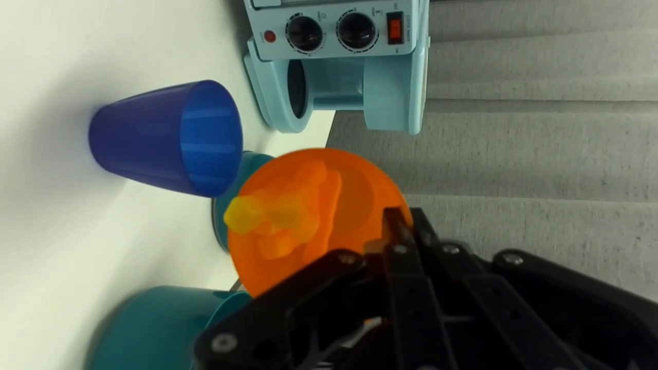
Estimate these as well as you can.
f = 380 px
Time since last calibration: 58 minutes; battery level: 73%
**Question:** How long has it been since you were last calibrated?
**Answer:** It has been 58 minutes since my last calibration.

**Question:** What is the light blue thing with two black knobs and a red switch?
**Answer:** It looks like a small kitchen appliance, perhaps a toy coffee maker.

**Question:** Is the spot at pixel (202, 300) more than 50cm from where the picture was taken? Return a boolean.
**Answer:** False

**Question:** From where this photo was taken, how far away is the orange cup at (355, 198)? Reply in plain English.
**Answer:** It's roughly 17.9cm from the lens.

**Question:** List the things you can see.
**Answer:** I can see a blue cup, an orange container with yellow and orange items in it, teal containers, a light blue appliance, a grey curtain and my black gripper.

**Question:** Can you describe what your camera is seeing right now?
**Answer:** My gripper is at an orange container with yellow and orange items inside, next to a blue cup, teal containers and a light blue appliance on a white surface, with a grey curtain to the side.

